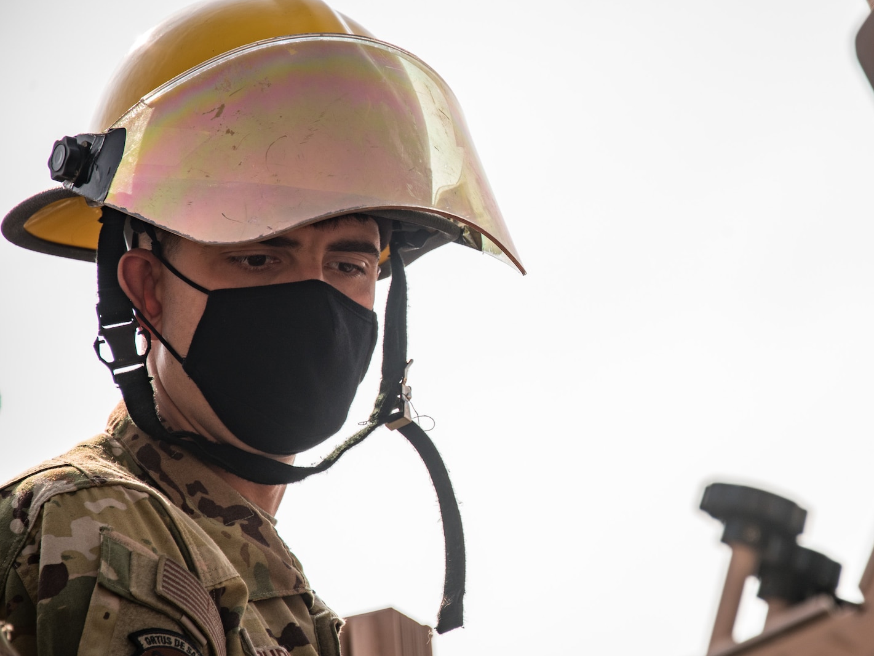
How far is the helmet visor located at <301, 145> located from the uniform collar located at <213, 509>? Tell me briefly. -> Around 284 millimetres, point to point.
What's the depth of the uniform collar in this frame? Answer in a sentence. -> The depth is 1083 millimetres.
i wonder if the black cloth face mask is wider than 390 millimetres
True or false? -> False.
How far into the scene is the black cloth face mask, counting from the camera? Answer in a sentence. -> Its depth is about 1131 millimetres.
